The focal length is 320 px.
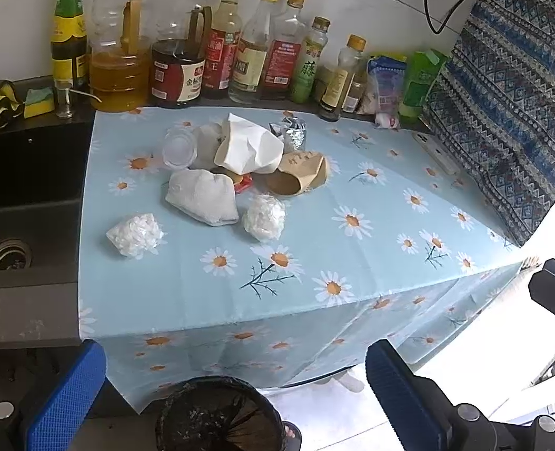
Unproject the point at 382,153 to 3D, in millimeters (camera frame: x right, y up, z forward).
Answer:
(227, 157, 667)

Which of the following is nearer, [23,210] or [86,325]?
[86,325]

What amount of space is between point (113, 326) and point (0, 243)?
1.426 ft

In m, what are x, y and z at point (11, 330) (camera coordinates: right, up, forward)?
(-0.274, -0.105, 0.241)

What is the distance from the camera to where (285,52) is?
59.4 cm

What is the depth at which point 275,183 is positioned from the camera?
0.474 metres

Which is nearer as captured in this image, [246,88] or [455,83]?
[246,88]

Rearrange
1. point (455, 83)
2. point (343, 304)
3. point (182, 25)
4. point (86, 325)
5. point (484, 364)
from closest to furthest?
1. point (86, 325)
2. point (343, 304)
3. point (182, 25)
4. point (455, 83)
5. point (484, 364)

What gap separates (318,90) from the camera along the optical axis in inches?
27.24

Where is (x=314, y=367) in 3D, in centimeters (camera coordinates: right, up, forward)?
(8.7, -30.6, 65.8)

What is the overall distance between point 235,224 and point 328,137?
0.325m

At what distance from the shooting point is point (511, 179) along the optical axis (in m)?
0.626

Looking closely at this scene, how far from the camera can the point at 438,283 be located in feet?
1.552

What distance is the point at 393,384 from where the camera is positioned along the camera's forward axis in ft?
0.292

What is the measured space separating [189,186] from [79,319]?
0.207 m

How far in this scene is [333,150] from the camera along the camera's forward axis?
0.610m

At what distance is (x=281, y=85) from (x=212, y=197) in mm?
387

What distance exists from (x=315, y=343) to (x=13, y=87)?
72.1 centimetres

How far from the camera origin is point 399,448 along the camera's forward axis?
1068 mm

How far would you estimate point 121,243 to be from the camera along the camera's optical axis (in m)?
0.320

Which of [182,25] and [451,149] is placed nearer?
[182,25]

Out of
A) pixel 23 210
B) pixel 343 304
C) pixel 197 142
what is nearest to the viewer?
pixel 343 304

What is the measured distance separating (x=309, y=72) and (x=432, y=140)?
1.295ft
